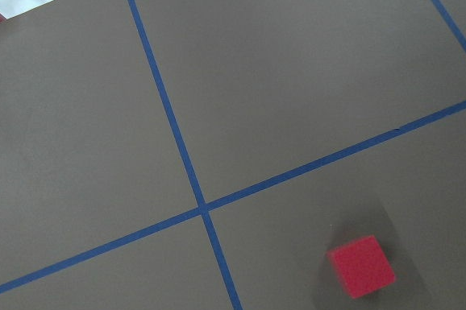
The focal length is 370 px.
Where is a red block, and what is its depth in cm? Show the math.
Position in the image: (359, 262)
Edge pixels: (338, 277), (384, 255)
Size in the image = √((384 − 338)² + (277 − 255)²) = 51 px
Real size ≈ 5.3 cm
Depth = focal length × real size ÷ size in the image = 370 × 5.3 ÷ 51 = 38.5 cm
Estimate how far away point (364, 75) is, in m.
0.499
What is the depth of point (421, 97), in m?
0.482
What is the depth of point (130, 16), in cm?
57.1
